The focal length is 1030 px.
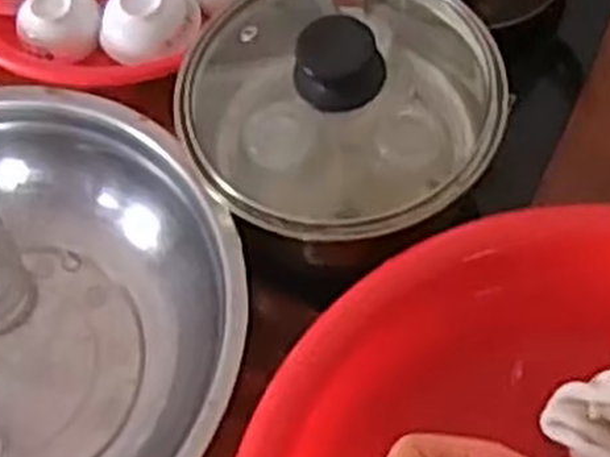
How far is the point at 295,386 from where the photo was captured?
439 millimetres

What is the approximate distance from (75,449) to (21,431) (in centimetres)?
3.6

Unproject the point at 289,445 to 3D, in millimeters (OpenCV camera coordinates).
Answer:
(-6, 88, 431)

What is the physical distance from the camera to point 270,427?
0.435 meters

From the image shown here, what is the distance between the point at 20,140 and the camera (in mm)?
573

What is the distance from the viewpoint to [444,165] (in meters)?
0.509

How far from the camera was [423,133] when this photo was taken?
500 millimetres

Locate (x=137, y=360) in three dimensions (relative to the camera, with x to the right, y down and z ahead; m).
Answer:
(-0.087, 0.068, 0.550)

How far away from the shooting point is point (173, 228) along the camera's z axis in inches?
21.38

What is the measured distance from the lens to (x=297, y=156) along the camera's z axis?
517mm

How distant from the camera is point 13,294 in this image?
57.4 cm

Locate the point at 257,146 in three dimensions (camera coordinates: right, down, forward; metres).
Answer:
(-0.023, -0.040, 0.508)

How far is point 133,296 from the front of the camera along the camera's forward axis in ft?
1.842
